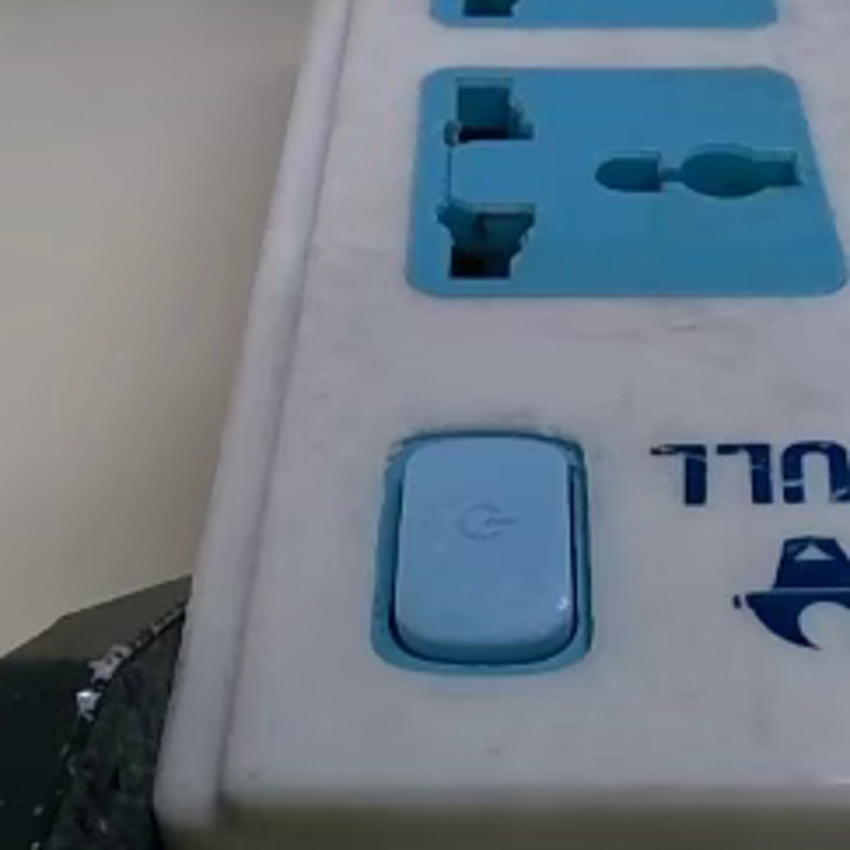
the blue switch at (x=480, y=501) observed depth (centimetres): 8
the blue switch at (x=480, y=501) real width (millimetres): 11
